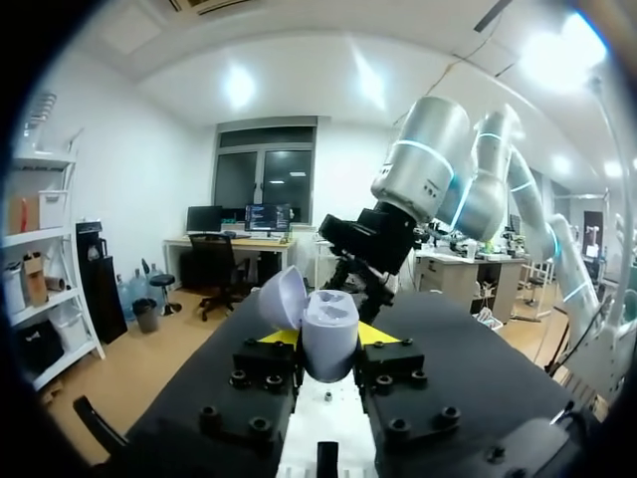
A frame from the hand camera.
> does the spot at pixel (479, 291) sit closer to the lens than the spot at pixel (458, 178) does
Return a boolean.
False
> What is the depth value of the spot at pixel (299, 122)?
About 2717 mm.
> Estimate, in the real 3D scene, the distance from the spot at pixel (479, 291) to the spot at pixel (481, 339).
Just about 1464 mm.
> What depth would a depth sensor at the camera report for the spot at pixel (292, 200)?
Estimated at 2965 mm.
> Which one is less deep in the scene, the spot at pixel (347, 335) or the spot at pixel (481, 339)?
The nearer one is the spot at pixel (347, 335).
